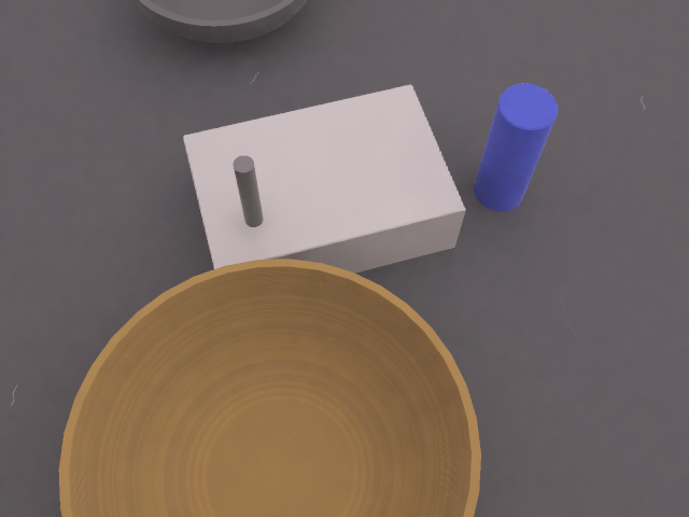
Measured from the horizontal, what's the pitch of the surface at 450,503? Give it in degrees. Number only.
66
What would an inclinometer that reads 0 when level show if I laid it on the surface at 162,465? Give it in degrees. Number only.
38
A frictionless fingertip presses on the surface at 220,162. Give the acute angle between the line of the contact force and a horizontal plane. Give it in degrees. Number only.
90
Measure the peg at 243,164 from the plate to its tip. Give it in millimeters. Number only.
37
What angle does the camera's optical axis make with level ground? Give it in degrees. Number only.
62
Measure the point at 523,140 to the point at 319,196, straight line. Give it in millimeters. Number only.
82
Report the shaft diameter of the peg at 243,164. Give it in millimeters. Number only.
7
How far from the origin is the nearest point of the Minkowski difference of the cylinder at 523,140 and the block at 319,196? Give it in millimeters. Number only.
18
